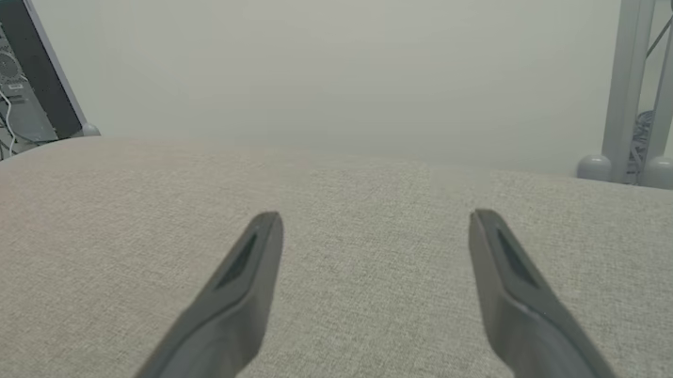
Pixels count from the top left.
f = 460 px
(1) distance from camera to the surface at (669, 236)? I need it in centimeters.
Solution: 24.1
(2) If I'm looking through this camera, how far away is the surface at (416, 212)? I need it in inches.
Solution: 11.7
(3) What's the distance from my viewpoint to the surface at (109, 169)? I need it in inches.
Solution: 17.9
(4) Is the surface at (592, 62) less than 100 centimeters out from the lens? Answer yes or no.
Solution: Yes
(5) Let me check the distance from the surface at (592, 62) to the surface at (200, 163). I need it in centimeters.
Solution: 44.7
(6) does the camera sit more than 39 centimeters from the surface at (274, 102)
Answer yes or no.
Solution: Yes
